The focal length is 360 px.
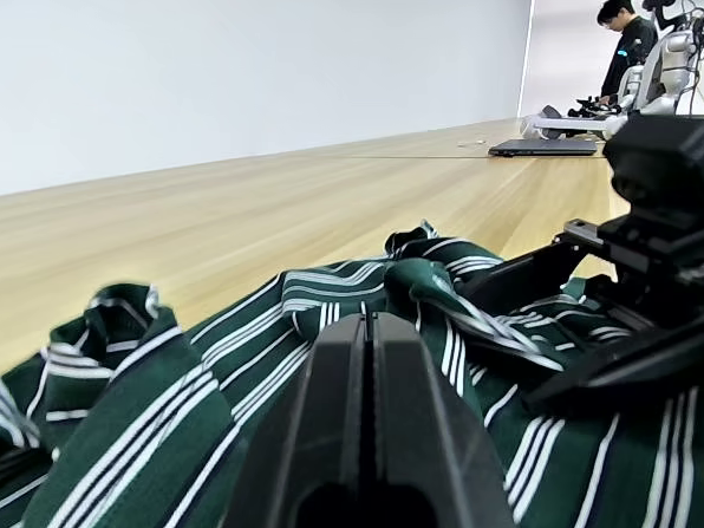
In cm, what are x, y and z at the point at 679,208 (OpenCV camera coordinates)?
(13.3, -2.2, 14.5)

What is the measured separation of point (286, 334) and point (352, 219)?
28.4 cm

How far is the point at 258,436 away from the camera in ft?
0.202

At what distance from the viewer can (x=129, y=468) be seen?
0.097 metres

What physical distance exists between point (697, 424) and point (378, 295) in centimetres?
15.4

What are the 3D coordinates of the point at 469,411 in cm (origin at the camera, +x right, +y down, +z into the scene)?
(2.1, 2.6, 6.2)

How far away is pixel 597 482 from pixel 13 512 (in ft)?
0.653

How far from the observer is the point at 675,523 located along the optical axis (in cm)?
9.7

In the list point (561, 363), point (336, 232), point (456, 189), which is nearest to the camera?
point (561, 363)

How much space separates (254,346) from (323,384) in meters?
0.132

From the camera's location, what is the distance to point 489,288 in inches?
7.54

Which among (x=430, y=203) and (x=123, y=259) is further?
(x=430, y=203)

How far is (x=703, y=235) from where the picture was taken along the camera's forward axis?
0.141 meters

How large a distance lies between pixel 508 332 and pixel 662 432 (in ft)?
0.206

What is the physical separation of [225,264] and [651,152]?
0.994 feet

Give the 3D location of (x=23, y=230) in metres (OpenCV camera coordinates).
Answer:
(-0.400, -0.040, 0.442)

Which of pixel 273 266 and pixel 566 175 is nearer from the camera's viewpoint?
pixel 273 266

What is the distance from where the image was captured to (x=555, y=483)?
0.370 feet

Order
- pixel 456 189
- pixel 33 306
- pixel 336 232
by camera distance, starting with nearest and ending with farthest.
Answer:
pixel 33 306 → pixel 336 232 → pixel 456 189

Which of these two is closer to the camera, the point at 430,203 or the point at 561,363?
the point at 561,363

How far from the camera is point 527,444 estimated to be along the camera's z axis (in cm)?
12.6

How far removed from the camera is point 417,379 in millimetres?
65

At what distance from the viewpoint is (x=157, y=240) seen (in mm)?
396
